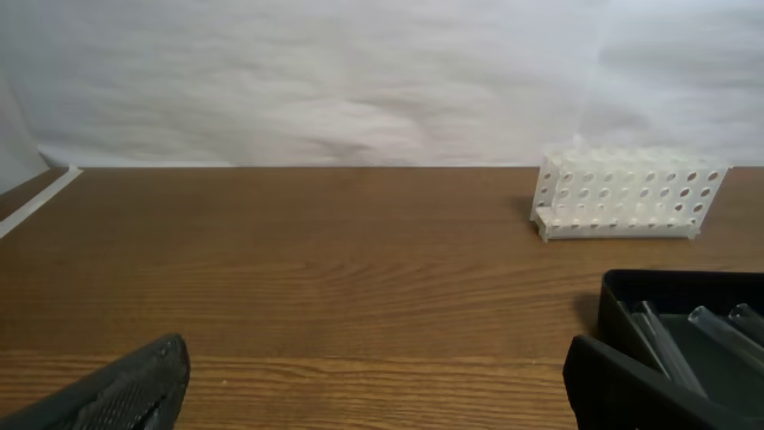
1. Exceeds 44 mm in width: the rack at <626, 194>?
yes
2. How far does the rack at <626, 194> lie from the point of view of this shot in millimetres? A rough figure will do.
428 mm
